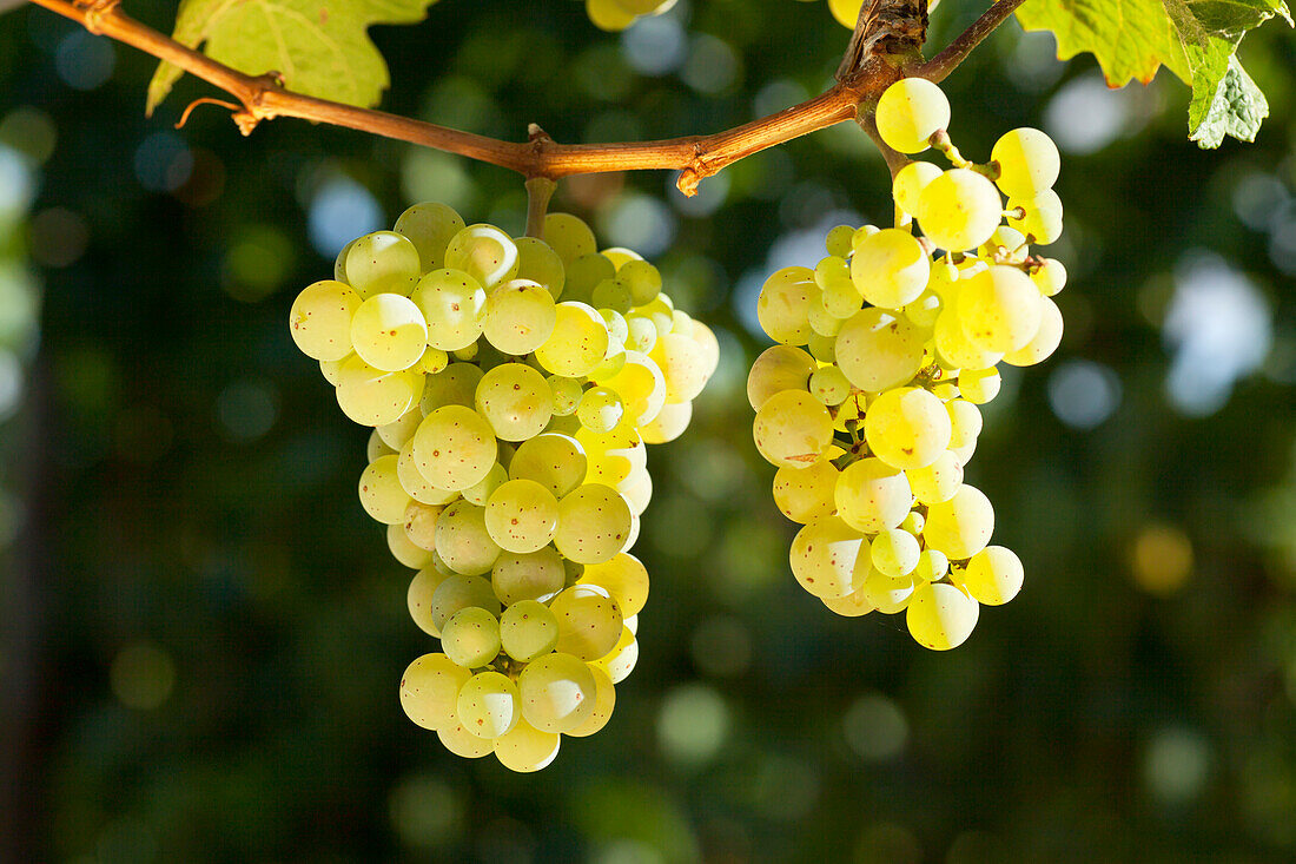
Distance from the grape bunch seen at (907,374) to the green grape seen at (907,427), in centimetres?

About 1.2 centimetres, straight-line.

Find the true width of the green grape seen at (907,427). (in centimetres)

I'd estimate 1.5 centimetres.

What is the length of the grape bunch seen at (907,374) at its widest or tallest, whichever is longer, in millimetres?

close to 101 millimetres

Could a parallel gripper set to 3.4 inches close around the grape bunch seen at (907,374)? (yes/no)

Yes

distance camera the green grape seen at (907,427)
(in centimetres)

Around 22.9 centimetres.

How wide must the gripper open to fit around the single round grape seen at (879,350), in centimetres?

1.6 centimetres

